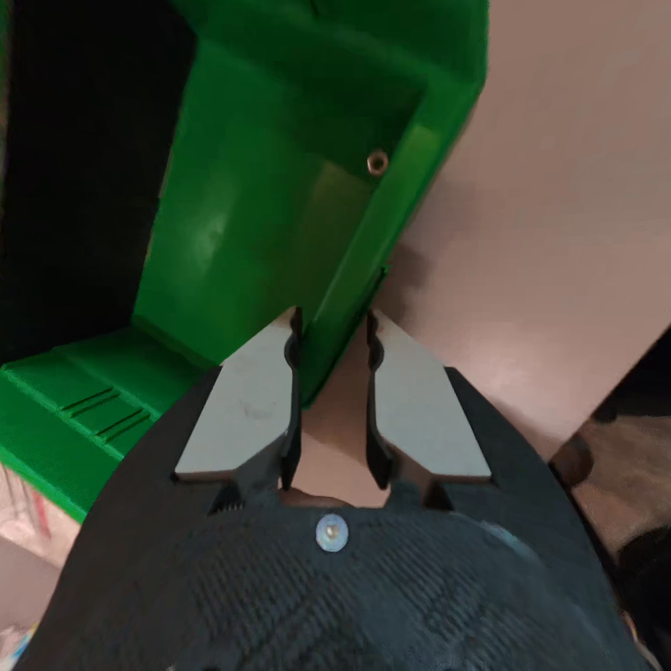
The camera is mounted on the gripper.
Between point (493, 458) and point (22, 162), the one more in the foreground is point (493, 458).
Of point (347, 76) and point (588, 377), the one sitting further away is point (588, 377).
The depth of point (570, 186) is 12.6cm.
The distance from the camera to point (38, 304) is 14.8cm.
